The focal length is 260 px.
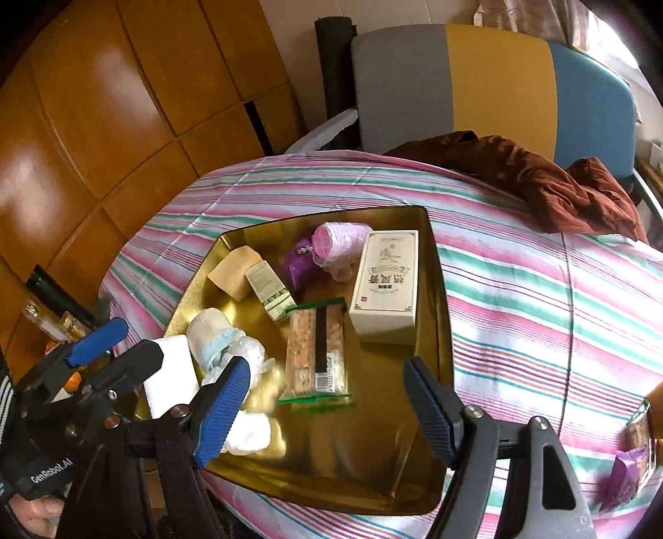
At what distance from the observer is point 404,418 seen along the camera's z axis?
18.4 centimetres

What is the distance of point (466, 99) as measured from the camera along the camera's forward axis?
561 millimetres

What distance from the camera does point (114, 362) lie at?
0.296ft

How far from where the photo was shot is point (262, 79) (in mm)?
908

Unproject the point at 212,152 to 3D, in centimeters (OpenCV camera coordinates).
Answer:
(-46.9, -57.7, 87.6)

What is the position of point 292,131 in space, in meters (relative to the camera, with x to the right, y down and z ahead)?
(-0.177, -0.862, 1.182)

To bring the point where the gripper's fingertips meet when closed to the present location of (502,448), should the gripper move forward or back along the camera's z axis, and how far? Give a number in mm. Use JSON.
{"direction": "back", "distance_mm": 72}

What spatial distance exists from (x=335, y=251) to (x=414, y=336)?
0.11 metres

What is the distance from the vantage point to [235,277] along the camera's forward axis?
293 millimetres

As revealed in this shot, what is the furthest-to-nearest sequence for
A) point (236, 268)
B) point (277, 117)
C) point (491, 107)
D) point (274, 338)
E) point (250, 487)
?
point (277, 117) → point (491, 107) → point (236, 268) → point (274, 338) → point (250, 487)

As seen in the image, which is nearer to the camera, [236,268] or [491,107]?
[236,268]

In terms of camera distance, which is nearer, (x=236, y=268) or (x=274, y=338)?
(x=274, y=338)

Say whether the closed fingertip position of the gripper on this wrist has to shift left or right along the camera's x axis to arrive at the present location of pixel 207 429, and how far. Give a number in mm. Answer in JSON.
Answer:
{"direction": "left", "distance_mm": 40}

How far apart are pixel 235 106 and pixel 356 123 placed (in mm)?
544

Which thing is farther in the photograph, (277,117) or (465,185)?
(277,117)

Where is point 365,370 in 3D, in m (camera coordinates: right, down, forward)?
(0.036, 0.070, 0.219)

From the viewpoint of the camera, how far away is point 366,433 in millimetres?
185

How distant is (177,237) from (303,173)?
0.31m

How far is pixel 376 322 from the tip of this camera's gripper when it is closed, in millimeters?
80

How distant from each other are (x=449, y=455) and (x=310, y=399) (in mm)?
146

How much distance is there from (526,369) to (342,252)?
210mm

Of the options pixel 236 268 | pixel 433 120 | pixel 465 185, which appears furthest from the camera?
pixel 433 120

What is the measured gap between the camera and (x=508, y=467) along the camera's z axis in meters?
0.12

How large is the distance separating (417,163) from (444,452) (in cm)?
45.0

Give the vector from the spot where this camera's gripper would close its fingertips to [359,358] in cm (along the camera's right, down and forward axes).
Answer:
(2.9, 2.5, 9.9)

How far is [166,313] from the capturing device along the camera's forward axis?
1.137 ft

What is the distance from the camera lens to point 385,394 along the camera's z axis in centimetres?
20.1
